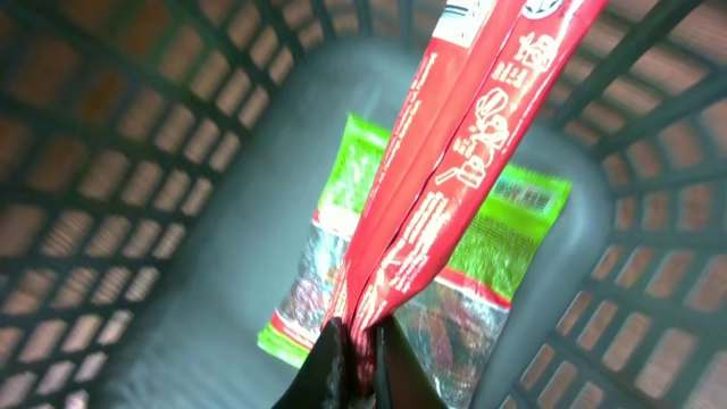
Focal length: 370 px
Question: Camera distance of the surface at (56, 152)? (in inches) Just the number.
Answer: 6

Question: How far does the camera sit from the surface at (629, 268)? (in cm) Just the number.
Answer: 19

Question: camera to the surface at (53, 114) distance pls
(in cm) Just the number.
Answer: 14

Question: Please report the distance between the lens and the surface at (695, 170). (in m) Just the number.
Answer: 0.16

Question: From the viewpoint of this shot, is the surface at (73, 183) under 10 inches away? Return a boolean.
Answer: True

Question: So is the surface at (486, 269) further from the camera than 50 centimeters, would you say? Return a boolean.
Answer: False

